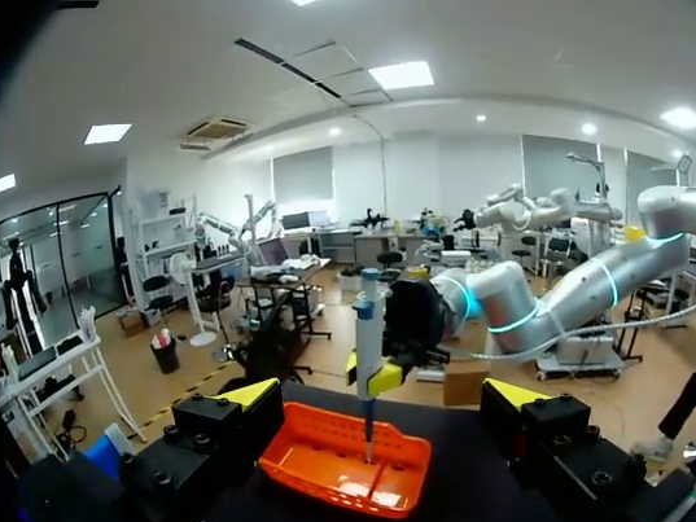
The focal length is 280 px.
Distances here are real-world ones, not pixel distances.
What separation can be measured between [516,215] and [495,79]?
2064 millimetres

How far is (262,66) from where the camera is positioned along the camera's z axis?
1.986m

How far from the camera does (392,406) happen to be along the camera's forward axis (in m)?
0.565

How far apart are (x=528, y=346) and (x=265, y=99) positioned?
346.1cm

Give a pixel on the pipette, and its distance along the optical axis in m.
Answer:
(370,340), 0.260 m

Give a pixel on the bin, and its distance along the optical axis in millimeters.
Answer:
(316, 456), 434 millimeters

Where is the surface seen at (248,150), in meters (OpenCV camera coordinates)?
(-1.981, -2.160, 4.836)

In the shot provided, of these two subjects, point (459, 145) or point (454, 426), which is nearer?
point (454, 426)

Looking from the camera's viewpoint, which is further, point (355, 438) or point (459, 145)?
point (459, 145)

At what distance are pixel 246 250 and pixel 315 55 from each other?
200.4 cm

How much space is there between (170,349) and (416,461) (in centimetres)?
240.6

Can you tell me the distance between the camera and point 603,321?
1429mm

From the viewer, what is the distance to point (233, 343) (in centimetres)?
253.7

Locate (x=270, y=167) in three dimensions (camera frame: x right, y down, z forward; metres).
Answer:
(-1.924, -2.280, 6.271)

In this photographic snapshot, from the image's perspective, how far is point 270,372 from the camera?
109.0 centimetres

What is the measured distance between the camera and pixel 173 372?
6.663 ft

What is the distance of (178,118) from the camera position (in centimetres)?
262.9

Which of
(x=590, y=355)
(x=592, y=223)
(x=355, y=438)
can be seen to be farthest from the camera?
(x=592, y=223)

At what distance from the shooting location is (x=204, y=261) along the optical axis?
3.096 metres
